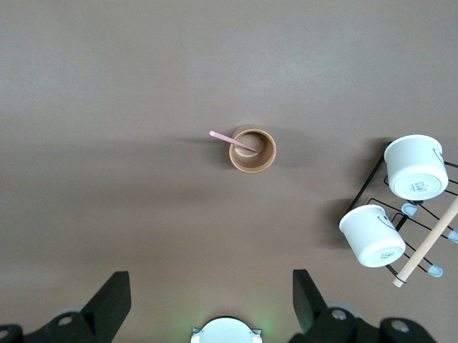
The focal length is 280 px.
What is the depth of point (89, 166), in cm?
62.9
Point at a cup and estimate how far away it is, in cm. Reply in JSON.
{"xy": [374, 239], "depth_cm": 49.0}
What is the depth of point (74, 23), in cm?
55.3
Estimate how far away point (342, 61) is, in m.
0.560
